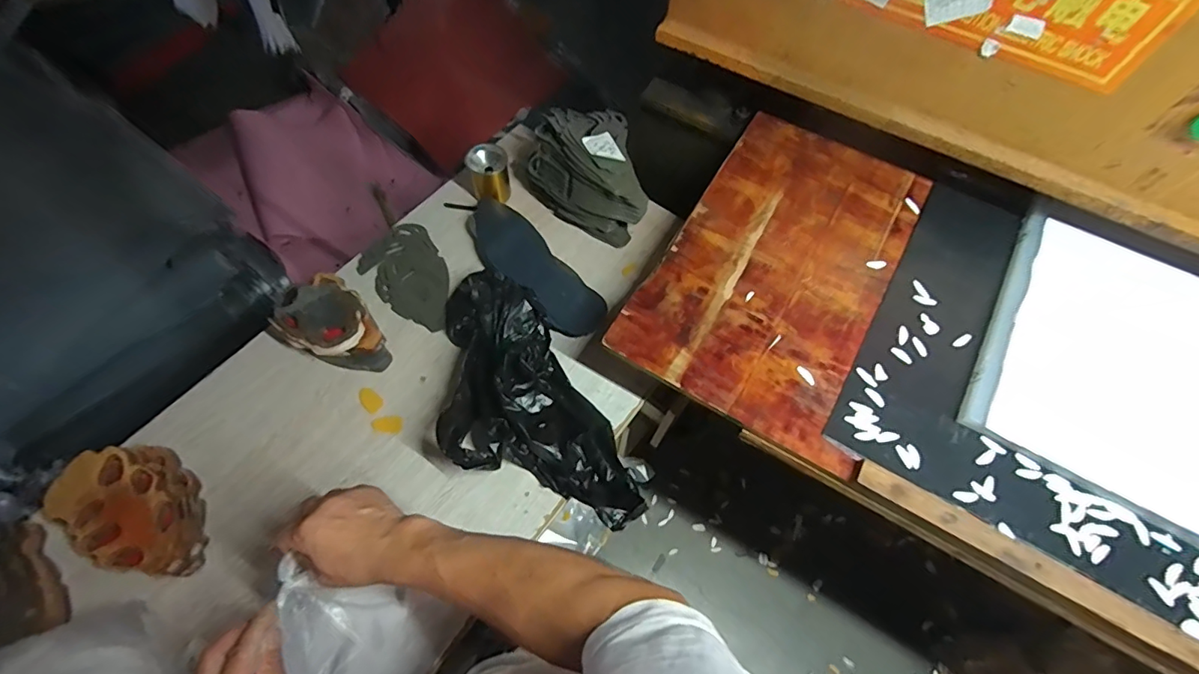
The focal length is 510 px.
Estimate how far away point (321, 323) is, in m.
0.80
